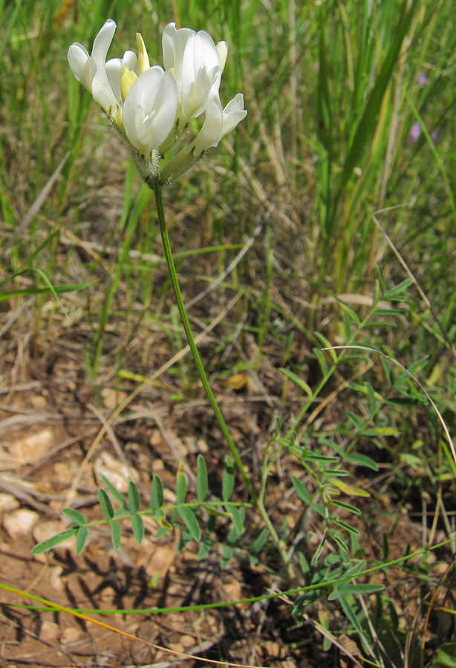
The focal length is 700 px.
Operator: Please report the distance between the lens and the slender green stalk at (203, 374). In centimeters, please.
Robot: Approx. 19.3cm
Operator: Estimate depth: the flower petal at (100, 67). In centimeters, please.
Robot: Approx. 17.7cm
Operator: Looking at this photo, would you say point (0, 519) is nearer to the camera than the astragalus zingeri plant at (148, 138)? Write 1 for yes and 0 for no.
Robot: 0
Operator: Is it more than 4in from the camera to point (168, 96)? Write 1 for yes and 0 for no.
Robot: 1
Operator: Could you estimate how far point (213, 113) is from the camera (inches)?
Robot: Approx. 6.9in
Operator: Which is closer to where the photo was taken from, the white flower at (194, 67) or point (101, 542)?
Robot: The white flower at (194, 67)
